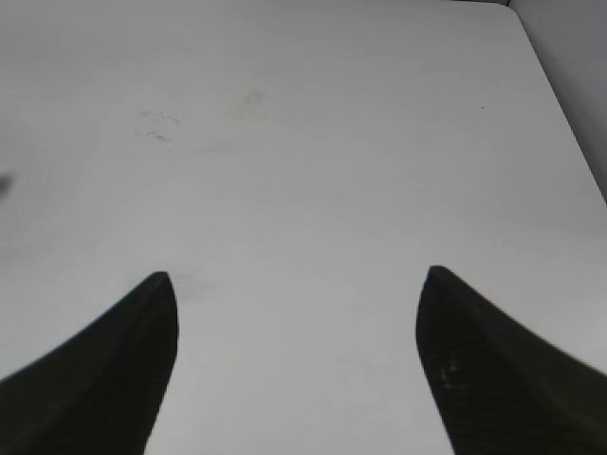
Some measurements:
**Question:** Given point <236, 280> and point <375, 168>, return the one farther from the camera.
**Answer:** point <375, 168>

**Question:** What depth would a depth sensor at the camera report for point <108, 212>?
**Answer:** about 38.0 cm

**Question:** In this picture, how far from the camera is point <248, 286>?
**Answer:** about 34.5 cm

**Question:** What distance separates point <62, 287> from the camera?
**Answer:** about 33.8 cm

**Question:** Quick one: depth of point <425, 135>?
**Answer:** about 44.9 cm

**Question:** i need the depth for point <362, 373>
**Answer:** about 31.0 cm

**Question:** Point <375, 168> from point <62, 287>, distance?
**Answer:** about 27.0 cm

